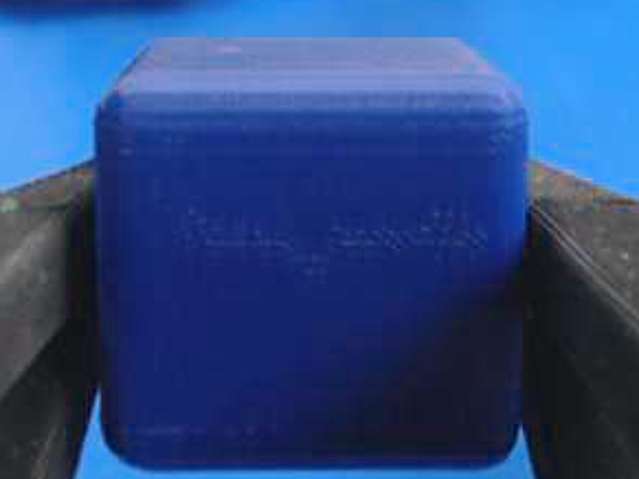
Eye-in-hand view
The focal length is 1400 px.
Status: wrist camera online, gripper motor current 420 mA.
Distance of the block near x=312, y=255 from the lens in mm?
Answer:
137 millimetres
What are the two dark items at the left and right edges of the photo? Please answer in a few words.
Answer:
The gripper's fingers
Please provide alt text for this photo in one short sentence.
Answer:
A dark blue block with rounded edges is held between two dark gripper fingers against a bright blue background.
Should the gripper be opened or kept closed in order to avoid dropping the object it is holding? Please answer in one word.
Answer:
Closed
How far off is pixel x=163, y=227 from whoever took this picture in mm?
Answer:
137 millimetres
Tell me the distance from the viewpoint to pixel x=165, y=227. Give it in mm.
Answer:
137 millimetres
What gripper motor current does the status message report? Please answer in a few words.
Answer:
420 mA
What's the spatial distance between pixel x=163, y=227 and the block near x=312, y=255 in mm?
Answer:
15 millimetres
